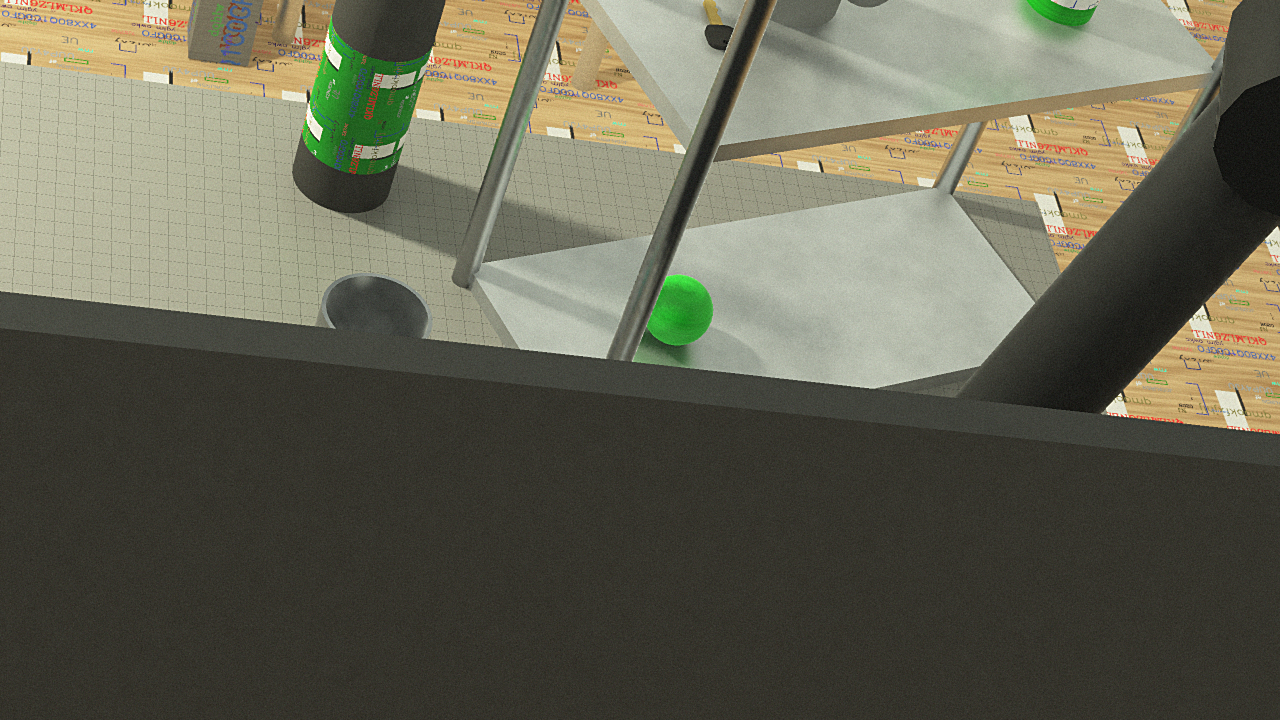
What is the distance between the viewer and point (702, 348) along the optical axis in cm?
201.6

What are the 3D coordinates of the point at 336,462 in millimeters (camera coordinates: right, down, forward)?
(-125, 42, 1108)

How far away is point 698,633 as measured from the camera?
122.1cm

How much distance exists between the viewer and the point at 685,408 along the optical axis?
43.71 inches

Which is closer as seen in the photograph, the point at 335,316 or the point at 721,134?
the point at 721,134

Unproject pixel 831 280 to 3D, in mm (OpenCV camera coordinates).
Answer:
(150, -62, 2113)

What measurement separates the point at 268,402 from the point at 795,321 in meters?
1.027

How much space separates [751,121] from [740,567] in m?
0.608

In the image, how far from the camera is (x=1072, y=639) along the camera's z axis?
1.260m

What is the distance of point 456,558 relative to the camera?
116.1 cm

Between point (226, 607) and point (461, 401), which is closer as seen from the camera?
point (461, 401)

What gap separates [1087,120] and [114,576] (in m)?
2.677

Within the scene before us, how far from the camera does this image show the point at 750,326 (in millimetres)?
2048

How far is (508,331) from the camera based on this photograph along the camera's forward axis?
197.0 centimetres

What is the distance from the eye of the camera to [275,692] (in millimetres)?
1214

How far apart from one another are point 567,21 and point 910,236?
54.23 inches

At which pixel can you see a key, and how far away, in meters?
(716, 27), 1.800 meters

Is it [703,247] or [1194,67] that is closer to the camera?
[1194,67]
